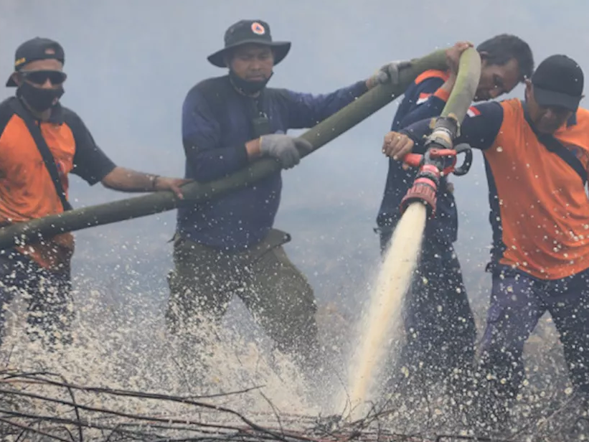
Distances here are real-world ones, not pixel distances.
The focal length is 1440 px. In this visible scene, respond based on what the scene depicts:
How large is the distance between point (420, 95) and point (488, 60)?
509mm

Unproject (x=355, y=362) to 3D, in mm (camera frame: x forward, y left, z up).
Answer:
(7812, -330, -767)

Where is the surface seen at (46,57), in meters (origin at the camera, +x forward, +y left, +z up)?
(9.15, 1.57, 1.04)

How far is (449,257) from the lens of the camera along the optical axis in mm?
8714

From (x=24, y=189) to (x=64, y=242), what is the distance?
0.47 m

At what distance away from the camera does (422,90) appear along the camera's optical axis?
9.18m

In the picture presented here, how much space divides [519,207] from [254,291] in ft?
7.10

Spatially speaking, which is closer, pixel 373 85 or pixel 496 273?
pixel 496 273

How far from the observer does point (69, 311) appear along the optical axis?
29.0ft

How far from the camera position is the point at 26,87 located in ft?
29.7

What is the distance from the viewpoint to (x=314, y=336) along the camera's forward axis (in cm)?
928

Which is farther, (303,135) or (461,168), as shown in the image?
(303,135)

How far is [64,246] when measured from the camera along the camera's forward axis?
30.8 ft

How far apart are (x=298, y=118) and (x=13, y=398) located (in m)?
4.65

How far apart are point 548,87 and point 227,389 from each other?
261 centimetres

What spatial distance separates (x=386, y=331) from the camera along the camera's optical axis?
749 centimetres

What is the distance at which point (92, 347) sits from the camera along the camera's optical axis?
8384 mm

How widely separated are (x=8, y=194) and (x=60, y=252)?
1.65ft

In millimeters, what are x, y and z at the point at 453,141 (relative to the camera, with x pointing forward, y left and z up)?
(7755, -854, 425)

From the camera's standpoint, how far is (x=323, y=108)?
1039cm

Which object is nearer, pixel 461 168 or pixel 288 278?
pixel 461 168
